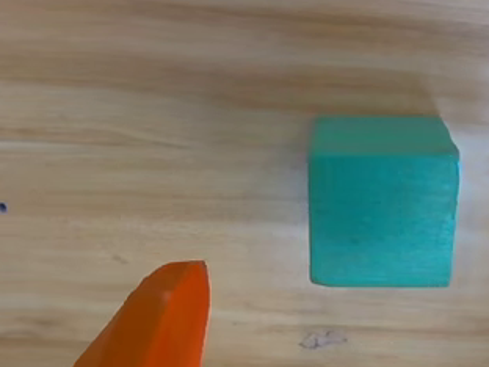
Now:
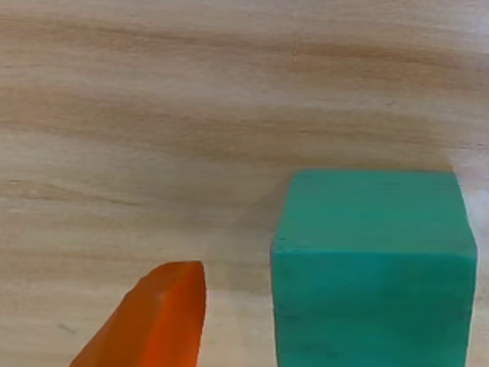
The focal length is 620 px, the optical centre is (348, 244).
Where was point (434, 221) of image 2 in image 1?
[427, 141]
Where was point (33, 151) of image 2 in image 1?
[106, 105]
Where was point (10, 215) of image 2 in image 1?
[82, 160]
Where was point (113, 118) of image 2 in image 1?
[173, 76]
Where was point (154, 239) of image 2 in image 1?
[200, 178]
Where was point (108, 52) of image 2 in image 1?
[172, 23]
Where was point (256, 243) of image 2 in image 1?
[282, 180]
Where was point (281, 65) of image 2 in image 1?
[306, 32]
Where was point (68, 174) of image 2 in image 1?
[133, 124]
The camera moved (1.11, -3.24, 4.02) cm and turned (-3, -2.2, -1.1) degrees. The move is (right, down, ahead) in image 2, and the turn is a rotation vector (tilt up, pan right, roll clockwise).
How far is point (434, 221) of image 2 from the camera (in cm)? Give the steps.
Match in image 1: (427, 141)
Lens distortion: small
Without the rotation = (427, 141) rotated by (3, 2.2, 1.1) degrees = (455, 108)
Parallax in y = 108 − 221 = -113 px
Pixels from centre = 108 − 244 = -136 px
Depth = (focal length × move down − pixels from centre × move ahead) ÷ parallax = (620 × (-3.24) − (-136) × 4.02) ÷ (-113) = (-2008.8 − (-546.72)) ÷ (-113) = -1462.08 ÷ (-113) = 12.9 cm
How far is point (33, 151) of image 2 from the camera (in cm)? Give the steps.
Match in image 1: (106, 105)
Lens distortion: small
Without the rotation = (106, 105) rotated by (3, 2.2, 1.1) degrees = (133, 68)
Parallax in x = 133 − 33 = 100 px
Pixels from centre = 133 − 348 = -215 px
Depth = (focal length × move right − pixels from centre × move ahead) ÷ parallax = (620 × 1.11 − (-215) × 4.02) ÷ 100 = (688.2 − (-864.3)) ÷ 100 = 1552.5 ÷ 100 = 15.5 cm
